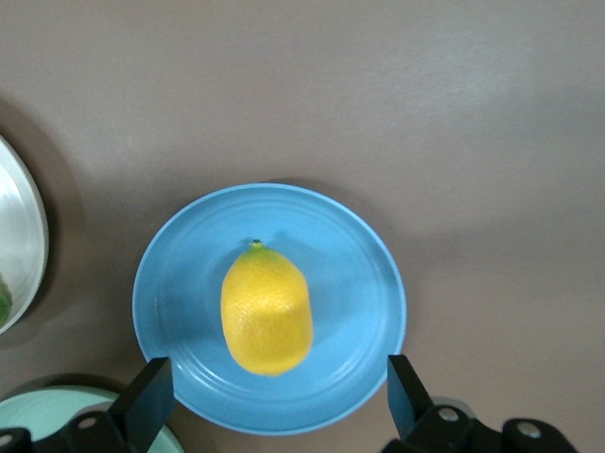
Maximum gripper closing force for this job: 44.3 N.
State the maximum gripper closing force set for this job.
The maximum gripper closing force is 44.3 N.
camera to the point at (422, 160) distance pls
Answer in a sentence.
The range from the camera to the point at (422, 160) is 26.0 centimeters.
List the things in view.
Lemon, blue plate, silvery dish, pale green dish, green item, black gripper fingers.
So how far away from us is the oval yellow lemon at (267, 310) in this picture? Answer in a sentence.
From where the picture was taken, the oval yellow lemon at (267, 310) is about 22.1 centimeters away.
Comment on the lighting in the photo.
Soft and slightly dim, with gentle shadows.
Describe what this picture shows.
A yellow lemon sits on a blue plate on a plain greyish-brown surface, with parts of two other round dishes at the left and black gripper fingers at the bottom edge.
